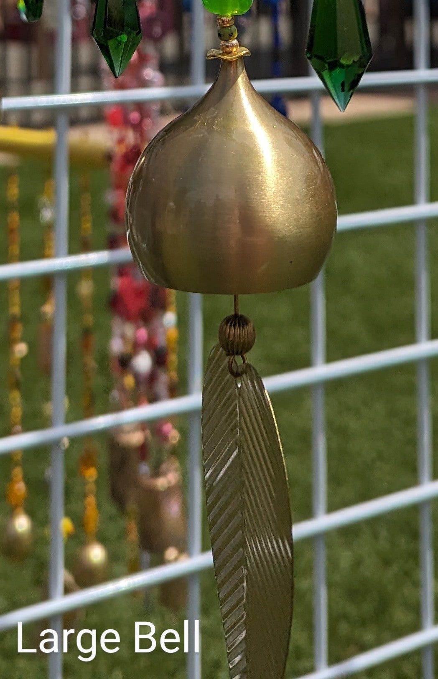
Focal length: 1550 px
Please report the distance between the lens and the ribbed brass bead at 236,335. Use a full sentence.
The z-distance from the camera to the ribbed brass bead at 236,335 is 37.2 cm.
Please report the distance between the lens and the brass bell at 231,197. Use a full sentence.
The z-distance from the camera to the brass bell at 231,197 is 34.3 cm.
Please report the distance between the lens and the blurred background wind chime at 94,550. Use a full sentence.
The z-distance from the camera to the blurred background wind chime at 94,550 is 74.6 cm.
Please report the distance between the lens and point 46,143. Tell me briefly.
The z-distance from the camera to point 46,143 is 64.8 cm.
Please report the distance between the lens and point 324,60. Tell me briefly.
The z-distance from the camera to point 324,60 is 34.3 cm.
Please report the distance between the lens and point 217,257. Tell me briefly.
The z-distance from the camera to point 217,257 is 34.5 cm.
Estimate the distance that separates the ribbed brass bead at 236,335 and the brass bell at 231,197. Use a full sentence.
Taking depth into account, the ribbed brass bead at 236,335 and the brass bell at 231,197 are 4.2 cm apart.
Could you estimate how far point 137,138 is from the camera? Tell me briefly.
Point 137,138 has a depth from the camera of 67.4 cm.
